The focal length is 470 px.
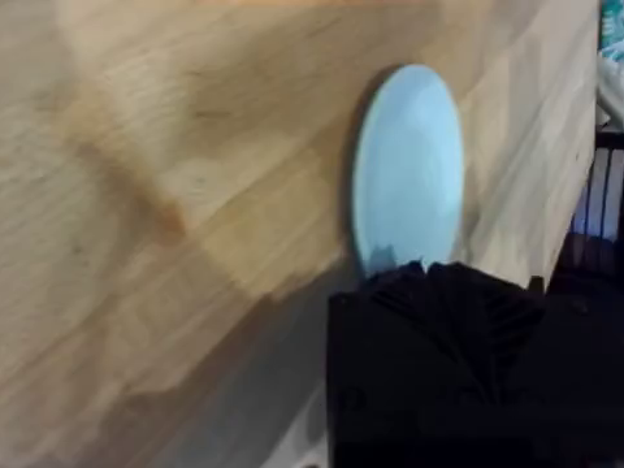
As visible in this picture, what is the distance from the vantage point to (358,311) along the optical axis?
15.3cm

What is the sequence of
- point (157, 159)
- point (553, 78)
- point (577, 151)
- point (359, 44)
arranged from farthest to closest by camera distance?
point (577, 151) → point (553, 78) → point (359, 44) → point (157, 159)

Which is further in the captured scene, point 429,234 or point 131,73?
point 429,234

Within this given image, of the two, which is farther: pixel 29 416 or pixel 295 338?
pixel 295 338

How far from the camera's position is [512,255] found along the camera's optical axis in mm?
418

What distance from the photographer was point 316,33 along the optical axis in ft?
0.554

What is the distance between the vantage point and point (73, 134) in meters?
0.104

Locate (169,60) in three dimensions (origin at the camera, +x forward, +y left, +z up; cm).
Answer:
(12.2, 3.6, 4.4)

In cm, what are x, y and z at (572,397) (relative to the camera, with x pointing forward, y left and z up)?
(12.3, -6.8, -4.3)

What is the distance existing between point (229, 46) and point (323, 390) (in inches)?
5.24

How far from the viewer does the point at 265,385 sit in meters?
0.163

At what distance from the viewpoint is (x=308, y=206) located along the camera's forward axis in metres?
0.174

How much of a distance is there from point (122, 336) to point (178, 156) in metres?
0.048

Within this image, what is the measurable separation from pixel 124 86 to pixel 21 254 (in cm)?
4.5

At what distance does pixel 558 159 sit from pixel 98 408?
21.79 inches

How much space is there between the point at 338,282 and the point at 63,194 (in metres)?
0.116

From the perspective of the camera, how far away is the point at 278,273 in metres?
0.163

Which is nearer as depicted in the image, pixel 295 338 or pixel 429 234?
pixel 295 338

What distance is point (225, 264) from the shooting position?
143 millimetres

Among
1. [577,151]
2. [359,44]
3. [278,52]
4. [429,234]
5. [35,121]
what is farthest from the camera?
[577,151]

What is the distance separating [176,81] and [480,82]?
0.241 m

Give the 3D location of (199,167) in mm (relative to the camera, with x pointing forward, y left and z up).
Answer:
(132, 31, 19)

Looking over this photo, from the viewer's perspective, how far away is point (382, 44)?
205 mm
